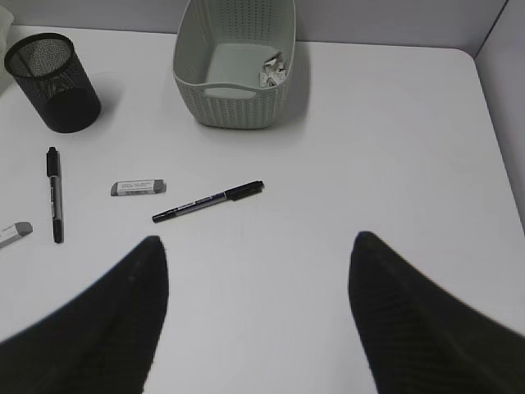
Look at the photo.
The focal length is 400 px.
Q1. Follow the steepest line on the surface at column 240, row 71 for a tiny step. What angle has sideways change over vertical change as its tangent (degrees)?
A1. 89°

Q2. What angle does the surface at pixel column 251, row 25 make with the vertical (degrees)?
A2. 11°

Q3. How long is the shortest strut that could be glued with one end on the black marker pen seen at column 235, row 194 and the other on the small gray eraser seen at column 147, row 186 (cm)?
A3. 3.2 cm

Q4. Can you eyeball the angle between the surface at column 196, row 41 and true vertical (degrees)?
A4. 11°

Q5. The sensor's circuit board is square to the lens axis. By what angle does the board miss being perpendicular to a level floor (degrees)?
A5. 60°

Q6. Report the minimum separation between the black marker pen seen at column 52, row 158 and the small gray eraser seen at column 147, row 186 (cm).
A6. 5.5 cm

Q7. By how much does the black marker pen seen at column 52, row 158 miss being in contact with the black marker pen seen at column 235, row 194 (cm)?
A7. 10.0 cm

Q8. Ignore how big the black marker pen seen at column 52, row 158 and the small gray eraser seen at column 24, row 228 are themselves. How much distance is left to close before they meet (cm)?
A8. 2.3 cm

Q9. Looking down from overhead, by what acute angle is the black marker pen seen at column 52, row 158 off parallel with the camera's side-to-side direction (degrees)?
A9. 73°

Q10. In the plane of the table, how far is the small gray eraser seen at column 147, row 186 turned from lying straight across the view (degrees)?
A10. 3°

